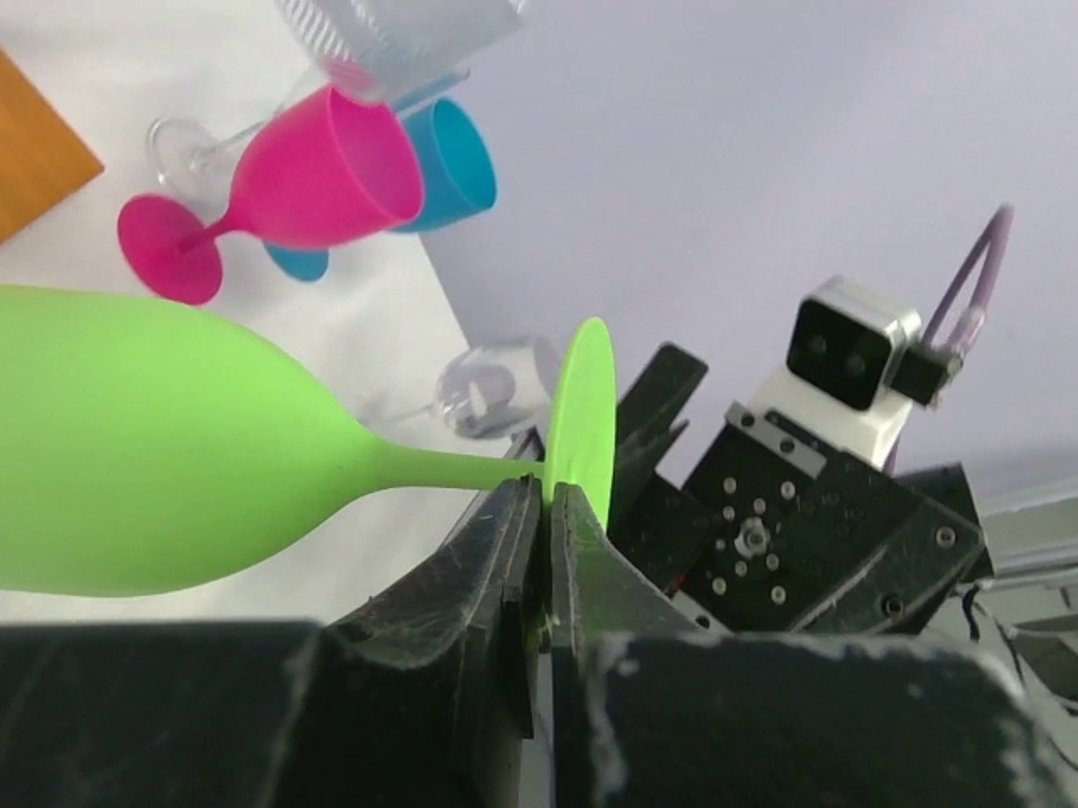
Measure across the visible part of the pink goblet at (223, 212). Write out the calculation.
True size ≈ 18.6 cm
Edge pixels: (123, 253), (409, 137)
Size in the image = √((409 - 123)² + (253 - 137)²) = 309 px
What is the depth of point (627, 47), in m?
0.70
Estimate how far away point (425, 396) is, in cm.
70.1
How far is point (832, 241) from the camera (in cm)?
76.2
